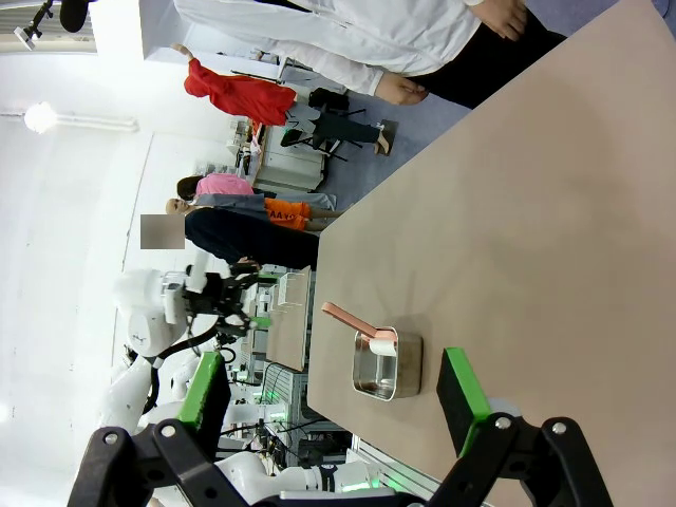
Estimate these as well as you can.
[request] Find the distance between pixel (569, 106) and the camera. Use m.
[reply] 0.389
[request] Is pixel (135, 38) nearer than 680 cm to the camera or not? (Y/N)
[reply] Y.
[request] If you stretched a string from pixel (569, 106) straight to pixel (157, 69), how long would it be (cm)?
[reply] 429.0
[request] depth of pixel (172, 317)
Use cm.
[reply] 66.5
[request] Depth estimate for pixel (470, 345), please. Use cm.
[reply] 52.3
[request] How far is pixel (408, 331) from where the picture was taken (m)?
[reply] 0.694
